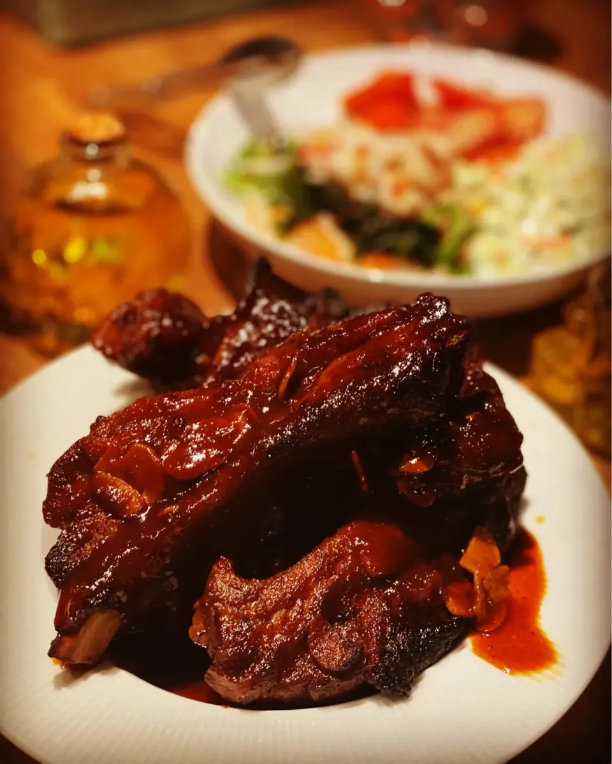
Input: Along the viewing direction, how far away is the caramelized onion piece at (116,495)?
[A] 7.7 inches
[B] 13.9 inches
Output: [B]
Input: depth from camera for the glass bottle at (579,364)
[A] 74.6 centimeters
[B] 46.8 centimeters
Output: [B]
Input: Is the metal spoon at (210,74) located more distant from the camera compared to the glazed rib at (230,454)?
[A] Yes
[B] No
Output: [A]
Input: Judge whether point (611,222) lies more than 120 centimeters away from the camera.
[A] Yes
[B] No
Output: [B]
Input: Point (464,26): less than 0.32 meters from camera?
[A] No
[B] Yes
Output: [A]
